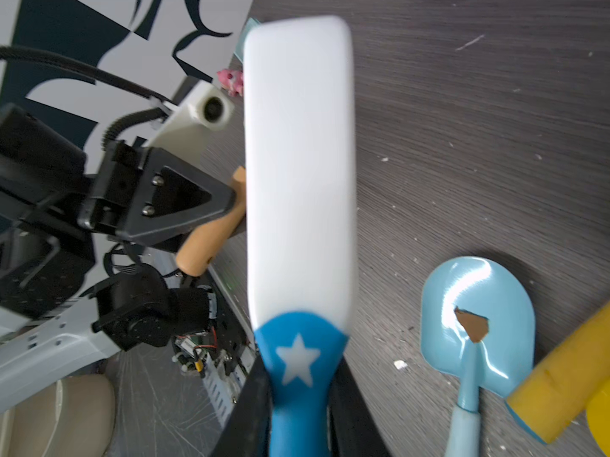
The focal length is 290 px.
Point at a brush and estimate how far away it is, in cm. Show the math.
Position in the image: (299, 168)
Edge pixels: (247, 238), (356, 235)
Apparent size = sqrt((356 - 247)**2 + (238 - 235)**2) = 109 px
Actual size ~ 3.0 cm
Depth = focal length * actual size / apparent size = 290 * 3.0 / 109 = 8.0 cm
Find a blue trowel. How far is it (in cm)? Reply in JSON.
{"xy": [498, 291], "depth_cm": 19.8}
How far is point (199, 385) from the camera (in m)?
0.44
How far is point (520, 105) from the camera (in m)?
0.21
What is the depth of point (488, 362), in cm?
20.0
